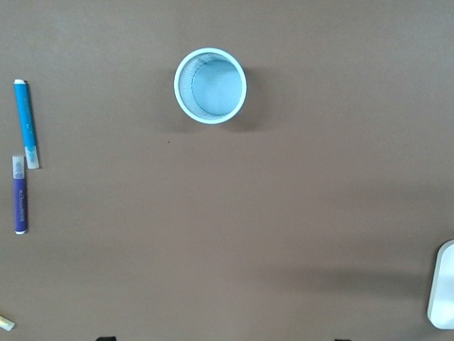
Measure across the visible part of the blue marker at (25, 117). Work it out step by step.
Actual size ≈ 13.2 cm
Edges: (20, 80), (32, 168)
Apparent size = √((32 − 20)² + (168 − 80)²) = 89 px
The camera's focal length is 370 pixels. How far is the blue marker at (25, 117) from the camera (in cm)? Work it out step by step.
Distance = focal length × actual size ÷ apparent size = 370 × 13.2 ÷ 89 = 54.9 cm
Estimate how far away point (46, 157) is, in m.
0.578
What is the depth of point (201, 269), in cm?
63.7
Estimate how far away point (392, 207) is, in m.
0.598
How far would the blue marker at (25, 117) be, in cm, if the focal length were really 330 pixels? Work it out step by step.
Distance = focal length × actual size ÷ apparent size = 330 × 13.2 ÷ 89 = 48.9 cm
